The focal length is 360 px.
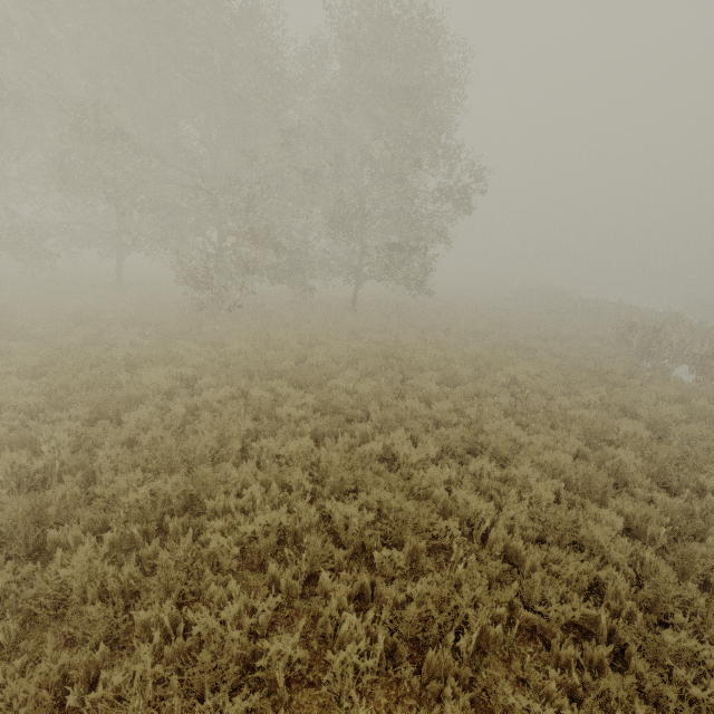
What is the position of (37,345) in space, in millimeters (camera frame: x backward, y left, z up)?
(-10016, 8967, 329)

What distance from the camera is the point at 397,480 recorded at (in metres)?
5.90

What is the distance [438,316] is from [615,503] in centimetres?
1499

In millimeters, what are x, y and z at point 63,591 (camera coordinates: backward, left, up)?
(-3889, 3202, -2558)

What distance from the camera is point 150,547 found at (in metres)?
4.33

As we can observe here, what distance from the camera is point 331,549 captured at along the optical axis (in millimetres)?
4559

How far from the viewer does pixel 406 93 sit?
13.1m

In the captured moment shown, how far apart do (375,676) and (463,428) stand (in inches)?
202

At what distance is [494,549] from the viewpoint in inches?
184

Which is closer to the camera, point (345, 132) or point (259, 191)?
point (345, 132)

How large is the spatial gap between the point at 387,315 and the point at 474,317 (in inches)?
255

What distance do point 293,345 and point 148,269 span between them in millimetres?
25967

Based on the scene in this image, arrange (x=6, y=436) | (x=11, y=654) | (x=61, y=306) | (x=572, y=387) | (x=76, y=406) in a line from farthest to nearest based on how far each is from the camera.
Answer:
(x=61, y=306) > (x=572, y=387) > (x=76, y=406) > (x=6, y=436) > (x=11, y=654)

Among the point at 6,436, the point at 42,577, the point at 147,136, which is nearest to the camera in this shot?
the point at 42,577

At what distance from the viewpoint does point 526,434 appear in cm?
770

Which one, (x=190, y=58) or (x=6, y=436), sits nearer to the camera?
(x=6, y=436)

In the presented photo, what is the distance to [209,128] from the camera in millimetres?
16438

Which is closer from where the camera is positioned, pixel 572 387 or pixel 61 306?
pixel 572 387

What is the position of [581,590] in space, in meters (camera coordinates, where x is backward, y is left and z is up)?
(-4.33, -2.73, -2.84)

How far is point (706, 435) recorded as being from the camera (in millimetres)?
7996

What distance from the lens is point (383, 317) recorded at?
753 inches

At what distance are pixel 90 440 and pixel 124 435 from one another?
0.71 meters

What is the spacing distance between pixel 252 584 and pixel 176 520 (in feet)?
4.99
